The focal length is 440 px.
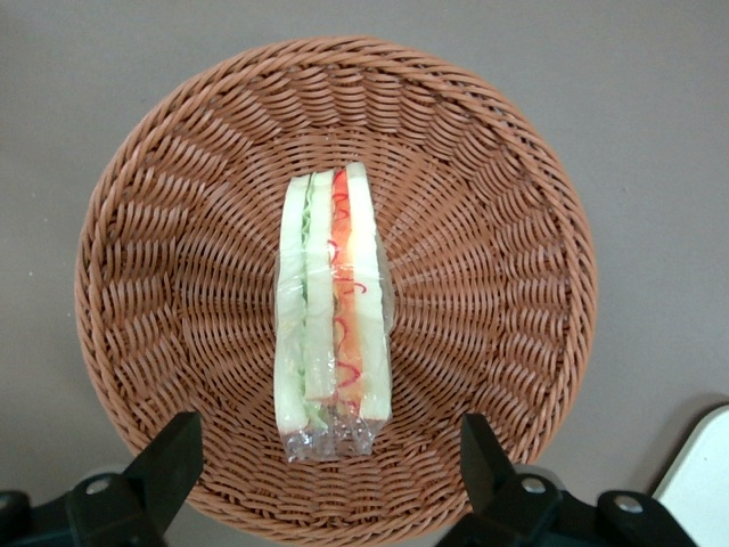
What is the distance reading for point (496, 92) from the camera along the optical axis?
229mm

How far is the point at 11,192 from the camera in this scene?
0.948 ft

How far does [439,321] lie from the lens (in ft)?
0.939

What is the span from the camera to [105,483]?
106mm

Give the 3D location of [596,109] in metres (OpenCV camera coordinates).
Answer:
(0.149, -0.111, 0.287)

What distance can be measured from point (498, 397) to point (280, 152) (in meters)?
0.208

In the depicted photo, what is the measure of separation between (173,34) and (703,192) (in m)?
0.362

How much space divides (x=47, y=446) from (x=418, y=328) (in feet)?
0.908

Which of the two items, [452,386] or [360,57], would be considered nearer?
[360,57]

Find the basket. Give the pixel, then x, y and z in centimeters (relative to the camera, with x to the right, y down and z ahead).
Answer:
(478, 171), at (6.7, -6.5, 26.7)

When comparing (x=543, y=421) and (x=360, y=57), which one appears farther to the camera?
(x=543, y=421)

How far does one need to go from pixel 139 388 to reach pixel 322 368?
147 mm

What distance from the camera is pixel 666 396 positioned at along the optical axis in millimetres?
315

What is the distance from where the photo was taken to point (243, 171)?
278mm

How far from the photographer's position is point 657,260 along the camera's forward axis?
30.1 cm

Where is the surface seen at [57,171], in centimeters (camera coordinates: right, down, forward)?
(-20.3, -7.1, 28.8)

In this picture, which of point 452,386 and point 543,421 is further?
point 452,386

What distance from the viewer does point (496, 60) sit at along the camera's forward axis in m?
0.282
